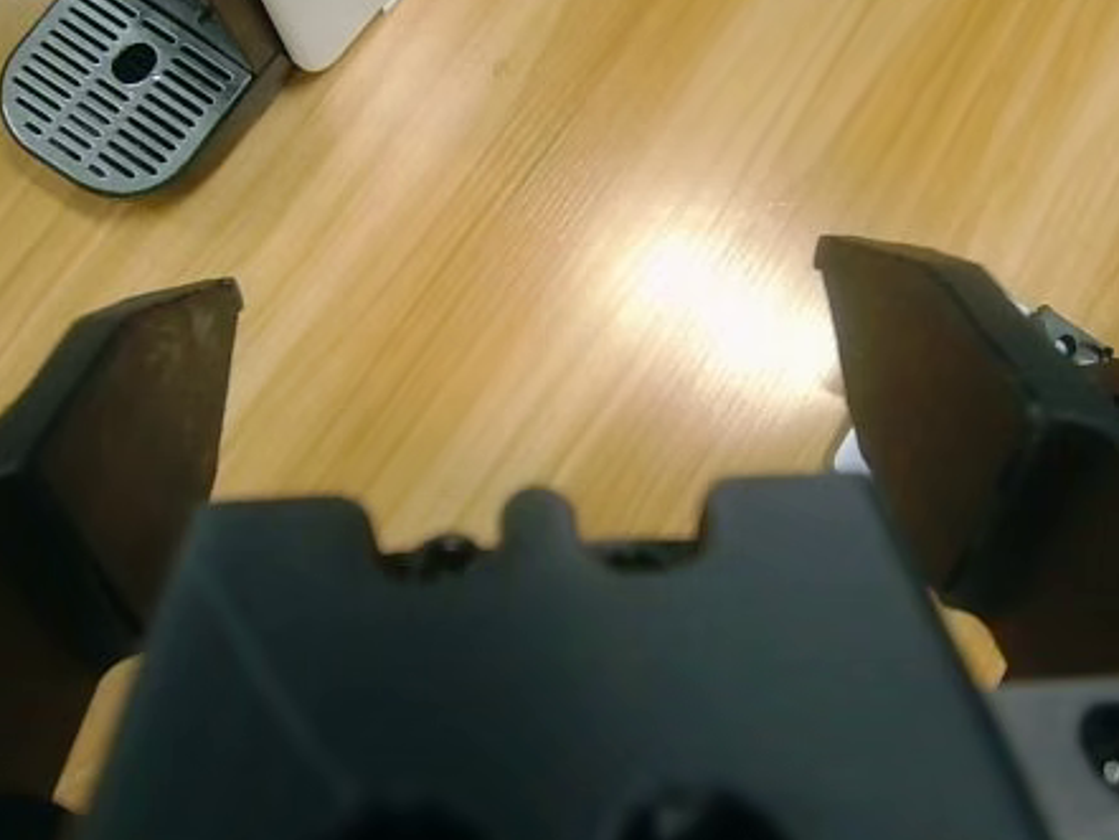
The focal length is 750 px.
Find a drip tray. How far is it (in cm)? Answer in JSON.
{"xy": [112, 95], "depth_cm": 30.2}
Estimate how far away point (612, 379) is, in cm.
32.4
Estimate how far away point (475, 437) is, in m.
0.317
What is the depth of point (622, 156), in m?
0.339
